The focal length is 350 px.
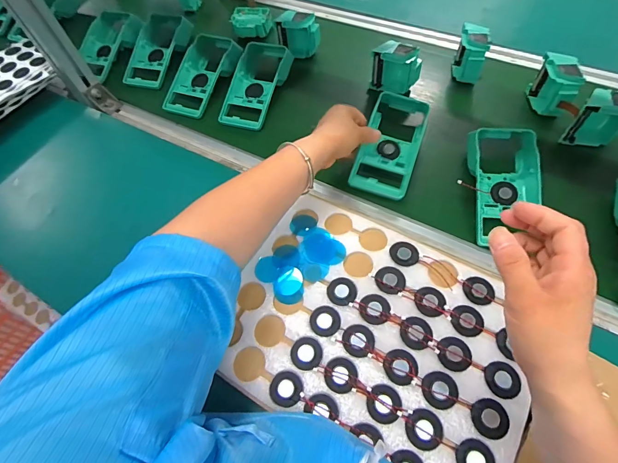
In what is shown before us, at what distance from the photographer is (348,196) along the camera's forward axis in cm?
54.2

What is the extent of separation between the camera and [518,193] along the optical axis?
494mm

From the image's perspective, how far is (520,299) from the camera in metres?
0.24

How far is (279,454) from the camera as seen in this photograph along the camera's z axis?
0.26 metres

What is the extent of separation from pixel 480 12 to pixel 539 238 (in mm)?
748

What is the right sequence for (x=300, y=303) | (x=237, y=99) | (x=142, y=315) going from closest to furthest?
1. (x=142, y=315)
2. (x=300, y=303)
3. (x=237, y=99)

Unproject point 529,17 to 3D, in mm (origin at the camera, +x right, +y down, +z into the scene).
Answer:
(511, -496, 817)

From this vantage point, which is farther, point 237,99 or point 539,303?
point 237,99

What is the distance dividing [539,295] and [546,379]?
5.8 centimetres

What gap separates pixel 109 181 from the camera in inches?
33.70

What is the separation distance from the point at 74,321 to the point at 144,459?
107 mm

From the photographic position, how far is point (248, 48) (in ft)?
2.25

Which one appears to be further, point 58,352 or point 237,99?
point 237,99

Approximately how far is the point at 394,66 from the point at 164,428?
2.065ft

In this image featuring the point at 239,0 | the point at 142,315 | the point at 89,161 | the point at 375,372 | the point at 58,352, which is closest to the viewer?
the point at 58,352

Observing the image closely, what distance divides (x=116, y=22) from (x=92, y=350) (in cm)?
84.3

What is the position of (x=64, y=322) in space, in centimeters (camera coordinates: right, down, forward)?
(-17.1, 6.4, 24.7)

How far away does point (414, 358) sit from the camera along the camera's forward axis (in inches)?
14.25

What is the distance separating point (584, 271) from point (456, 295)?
0.517ft

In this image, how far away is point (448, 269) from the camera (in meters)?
0.41

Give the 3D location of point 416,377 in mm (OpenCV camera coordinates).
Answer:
(108, 147, 354)

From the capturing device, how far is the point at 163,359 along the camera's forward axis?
24.4 centimetres

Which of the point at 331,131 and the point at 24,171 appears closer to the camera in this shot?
the point at 331,131
